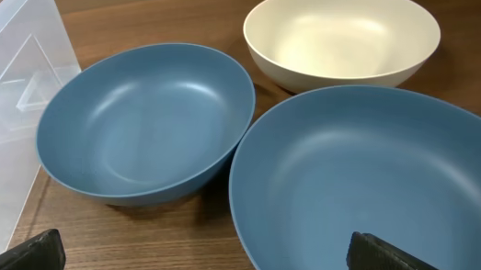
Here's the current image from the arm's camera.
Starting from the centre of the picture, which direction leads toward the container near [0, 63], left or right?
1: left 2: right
1
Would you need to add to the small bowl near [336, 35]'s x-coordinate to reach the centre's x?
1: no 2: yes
1
